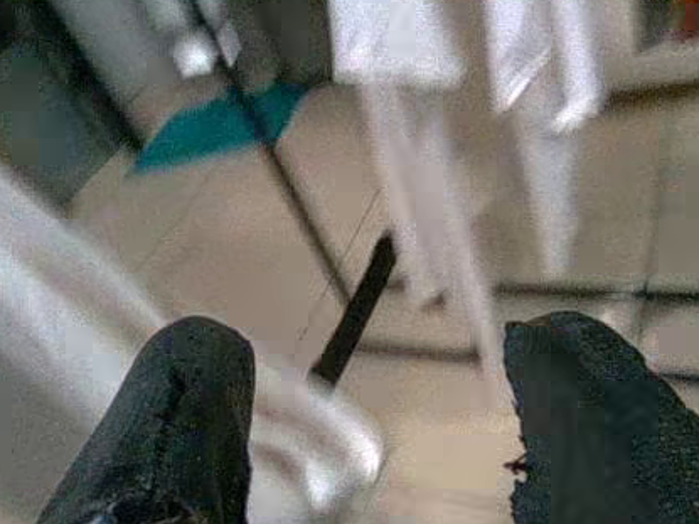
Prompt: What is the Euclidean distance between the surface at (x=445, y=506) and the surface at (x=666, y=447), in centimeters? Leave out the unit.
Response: 84.4

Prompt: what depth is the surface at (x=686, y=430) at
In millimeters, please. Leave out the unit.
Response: 66

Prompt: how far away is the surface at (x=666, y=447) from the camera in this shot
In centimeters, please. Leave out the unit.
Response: 6.5

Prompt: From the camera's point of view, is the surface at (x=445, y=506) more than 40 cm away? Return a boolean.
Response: True

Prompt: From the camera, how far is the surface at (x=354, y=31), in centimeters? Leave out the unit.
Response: 57.4

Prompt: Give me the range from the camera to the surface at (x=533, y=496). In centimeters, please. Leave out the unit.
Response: 8.4

